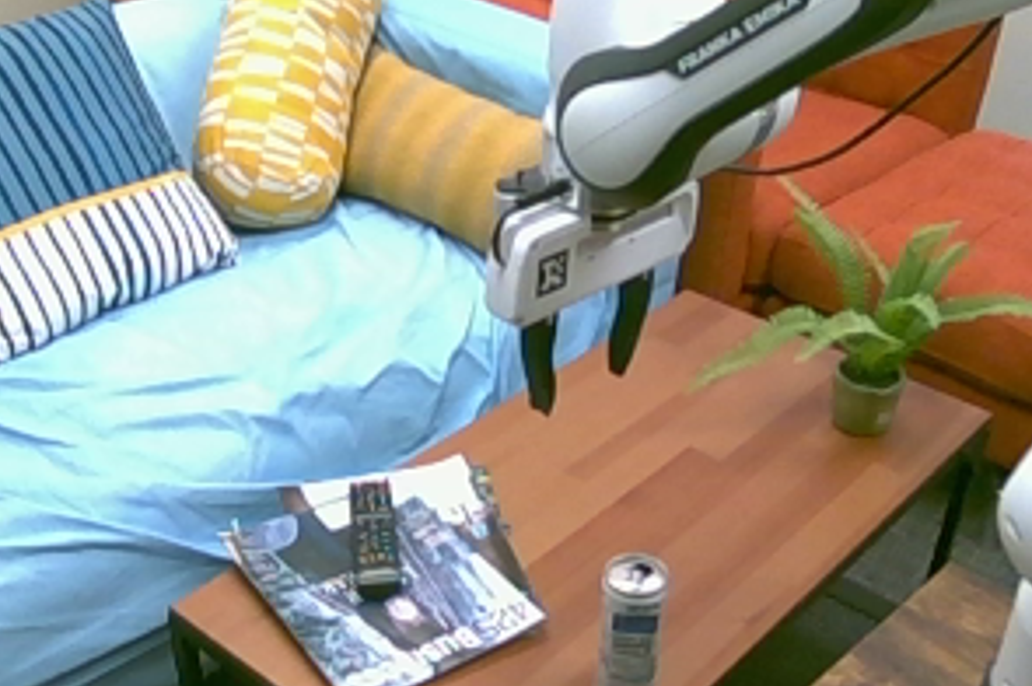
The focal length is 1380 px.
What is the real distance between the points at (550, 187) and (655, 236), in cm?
12.1
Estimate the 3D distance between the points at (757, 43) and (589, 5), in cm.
17.9
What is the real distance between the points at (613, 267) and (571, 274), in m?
0.047
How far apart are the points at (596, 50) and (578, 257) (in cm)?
15.5
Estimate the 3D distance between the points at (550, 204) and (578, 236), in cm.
3.3
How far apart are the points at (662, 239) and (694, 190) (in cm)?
4.4
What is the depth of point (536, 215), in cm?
98.0
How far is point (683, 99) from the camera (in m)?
0.797
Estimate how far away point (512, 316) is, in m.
0.993
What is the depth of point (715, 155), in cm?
85.9
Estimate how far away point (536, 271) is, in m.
0.986
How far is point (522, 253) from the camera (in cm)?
96.9
